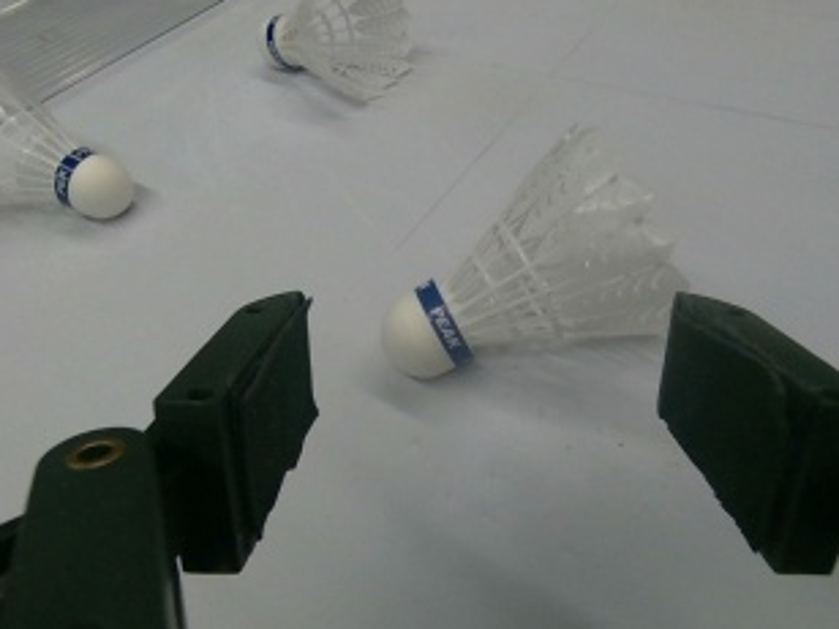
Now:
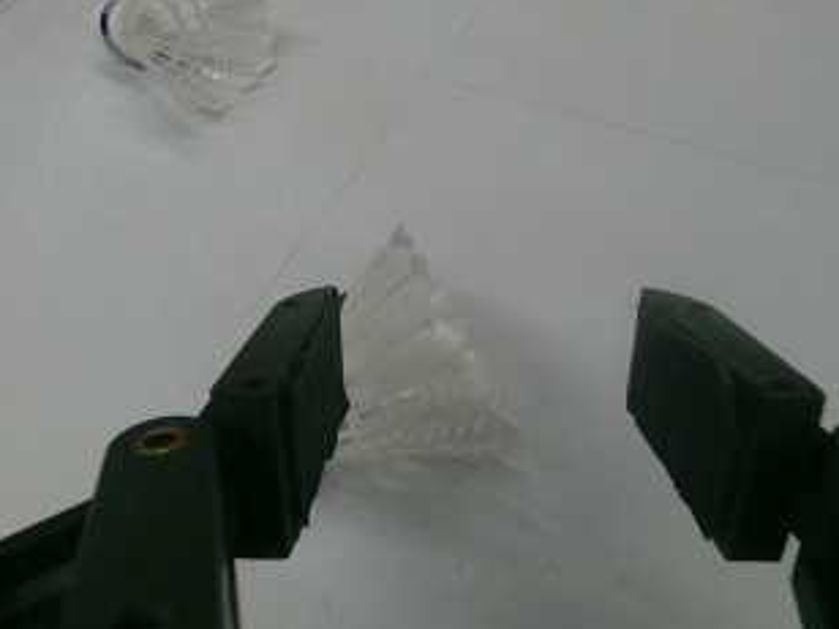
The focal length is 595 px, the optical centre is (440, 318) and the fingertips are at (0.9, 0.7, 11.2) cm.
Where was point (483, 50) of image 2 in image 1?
[599, 57]
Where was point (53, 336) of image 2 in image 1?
[222, 262]
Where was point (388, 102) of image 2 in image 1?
[515, 94]
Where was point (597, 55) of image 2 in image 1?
[705, 59]
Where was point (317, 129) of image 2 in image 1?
[452, 113]
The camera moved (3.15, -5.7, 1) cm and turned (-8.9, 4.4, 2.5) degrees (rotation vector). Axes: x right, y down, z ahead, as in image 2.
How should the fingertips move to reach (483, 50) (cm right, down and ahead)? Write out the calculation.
Same point in image 1: (599, 57)
Lens distortion: small
Without the rotation = (599, 57) rotated by (8.9, -4.4, -2.5) degrees = (548, -63)
Shift in y = -63 − 50 = -113 px
Pixels from centre = -63 − 318 = -381 px
Depth = (focal length × move down − pixels from centre × move ahead) ÷ shift = (595 × (-5.7) − (-381) × 1) ÷ (-113) = (-3391.5 − (-381)) ÷ (-113) = -3010.5 ÷ (-113) = 26.6 cm
Right of the camera = (x − centre x) × depth ÷ focal length = (483 − 440) × 26.6 ÷ 595 = 1.9 cm
Down from the camera = (y − centre y) × depth ÷ focal length = (50 − 318) × 26.6 ÷ 595 = -12.0 cm
Offset = (right, down, depth) − fingertips = (1.9, -12.0, 26.6) − (0.9, 0.7, 11.2) = (1.0, -12.7, 15.4) cm
Would the fingertips close on that exact spot? no
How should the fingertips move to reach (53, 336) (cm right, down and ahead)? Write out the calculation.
Same point in image 1: (222, 262)
Lens distortion: small
Without the rotation = (222, 262) rotated by (8.9, -4.4, -2.5) degrees = (157, 174)
Shift in y = 174 − 336 = -162 px
Pixels from centre = 174 − 318 = -144 px
Depth = (focal length × move down − pixels from centre × move ahead) ÷ shift = (595 × (-5.7) − (-144) × 1) ÷ (-162) = (-3391.5 − (-144)) ÷ (-162) = -3247.5 ÷ (-162) = 20.0 cm
Right of the camera = (x − centre x) × depth ÷ focal length = (53 − 440) × 20.0 ÷ 595 = -13.0 cm
Down from the camera = (y − centre y) × depth ÷ focal length = (336 − 318) × 20.0 ÷ 595 = 0.6 cm
Offset = (right, down, depth) − fingertips = (-13.0, 0.6, 20.0) − (0.9, 0.7, 11.2) = (-13.9, -0.1, 8.8) cm
Would the fingertips close on that exact spot? no
